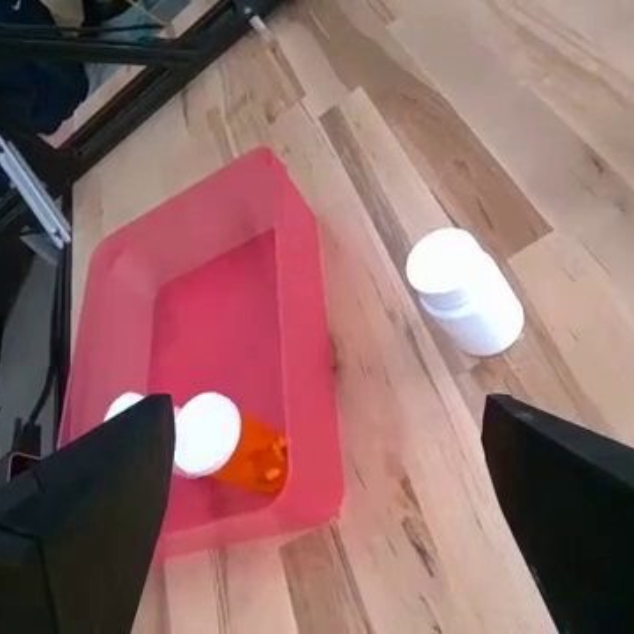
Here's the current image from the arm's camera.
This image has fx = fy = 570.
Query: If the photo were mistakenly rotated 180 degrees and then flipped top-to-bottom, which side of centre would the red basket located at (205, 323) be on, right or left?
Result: right
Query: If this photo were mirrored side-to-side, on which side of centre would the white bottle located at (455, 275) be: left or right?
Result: left
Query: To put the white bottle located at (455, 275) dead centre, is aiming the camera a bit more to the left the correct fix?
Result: no
